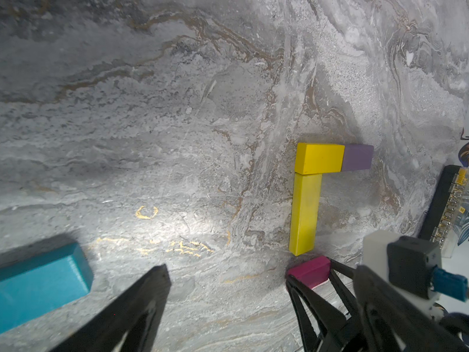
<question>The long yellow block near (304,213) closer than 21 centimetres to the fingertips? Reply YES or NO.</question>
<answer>YES</answer>
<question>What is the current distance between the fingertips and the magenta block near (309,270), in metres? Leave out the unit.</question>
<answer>0.171</answer>
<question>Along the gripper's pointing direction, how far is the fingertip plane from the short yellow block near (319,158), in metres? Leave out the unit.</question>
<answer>0.128</answer>
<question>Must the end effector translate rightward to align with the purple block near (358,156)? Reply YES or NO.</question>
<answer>YES</answer>
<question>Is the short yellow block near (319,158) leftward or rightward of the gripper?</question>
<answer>right</answer>
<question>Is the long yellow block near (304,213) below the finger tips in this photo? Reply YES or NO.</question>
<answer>NO</answer>
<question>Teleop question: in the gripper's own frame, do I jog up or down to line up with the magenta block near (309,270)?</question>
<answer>down</answer>
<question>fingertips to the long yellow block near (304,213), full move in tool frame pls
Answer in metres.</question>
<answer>right by 0.048, down by 0.052, forward by 0.108</answer>
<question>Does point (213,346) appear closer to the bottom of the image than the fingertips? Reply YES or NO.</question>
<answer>YES</answer>
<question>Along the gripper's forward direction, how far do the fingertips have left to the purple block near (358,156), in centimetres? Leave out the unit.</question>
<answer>16.0</answer>
